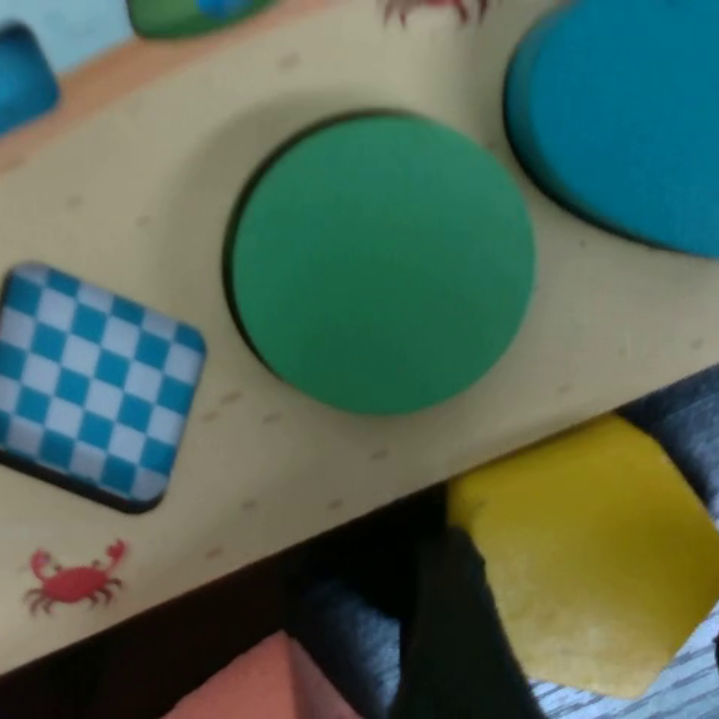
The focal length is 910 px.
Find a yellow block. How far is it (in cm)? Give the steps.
Pixel: (610, 562)
Endpoints: (544, 443), (659, 672)
Apparent size = √((659 − 544)² + (672 − 443)²) = 256 px
Actual size ≈ 3.2 cm
Distance = focal length × actual size / apparent size = 910 × 3.2 / 256 = 11.4 cm
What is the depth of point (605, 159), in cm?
10.0
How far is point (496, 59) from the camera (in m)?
0.104
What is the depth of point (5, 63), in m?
0.104
